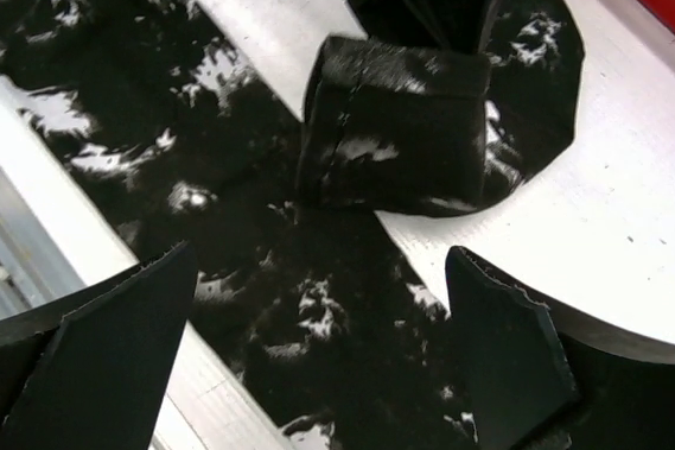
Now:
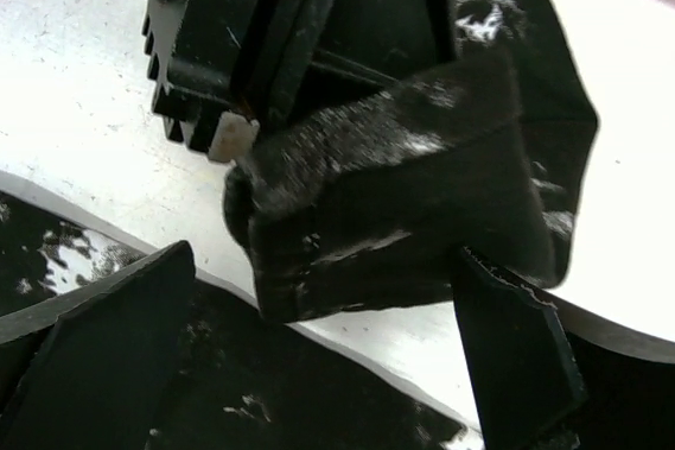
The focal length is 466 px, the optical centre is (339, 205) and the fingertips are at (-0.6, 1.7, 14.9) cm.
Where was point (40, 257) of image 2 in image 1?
[202, 52]
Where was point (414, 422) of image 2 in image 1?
[394, 263]
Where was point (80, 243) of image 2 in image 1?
[231, 54]
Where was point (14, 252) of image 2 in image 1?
[183, 45]
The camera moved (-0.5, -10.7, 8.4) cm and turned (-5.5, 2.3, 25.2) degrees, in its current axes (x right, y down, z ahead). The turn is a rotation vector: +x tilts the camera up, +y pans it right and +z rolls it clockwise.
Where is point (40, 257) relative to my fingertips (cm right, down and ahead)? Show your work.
In image 1: (202, 52)
Lens distortion: small
With the camera's turn undone = (202, 52) rotated by (5.5, -2.3, -25.2) degrees = (113, 81)
Disparity in y = 81 - 257 = -176 px
Pixels from centre = 81 - 205 = -124 px
Depth = (focal length * move down - pixels from centre * move ahead) / disparity = (466 * (-10.7) - (-124) * 8.4) / (-176) = (-4986.2 - (-1041.6)) / (-176) = -3944.6 / (-176) = 22.4 cm
Right of the camera: about -14.6 cm
Down from the camera: about 2.5 cm
From the fingertips = (right, down, depth) - fingertips = (-14.6, 2.5, 22.4) - (-0.6, 1.7, 14.9) = (-14.0, 0.8, 7.5) cm
Is that point where the fingertips would close? no
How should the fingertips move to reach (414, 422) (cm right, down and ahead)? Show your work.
In image 1: (394, 263)
Lens distortion: small
With the camera's turn undone = (394, 263) rotated by (5.5, -2.3, -25.2) degrees = (385, 195)
Disparity in y = 195 - 422 = -227 px
Pixels from centre = 195 - 205 = -10 px
Depth = (focal length * move down - pixels from centre * move ahead) / disparity = (466 * (-10.7) - (-10) * 8.4) / (-227) = (-4986.2 - (-84)) / (-227) = -4902.2 / (-227) = 21.6 cm
Right of the camera = (x - centre x) * depth / focal length = (414 - 339) * 21.6 / 466 = 3.5 cm
Down from the camera = (y - centre y) * depth / focal length = (422 - 205) * 21.6 / 466 = 10.1 cm
From the fingertips = (right, down, depth) - fingertips = (3.5, 10.1, 21.6) - (-0.6, 1.7, 14.9) = (4.1, 8.4, 6.7) cm
Is that point where the fingertips would close? no
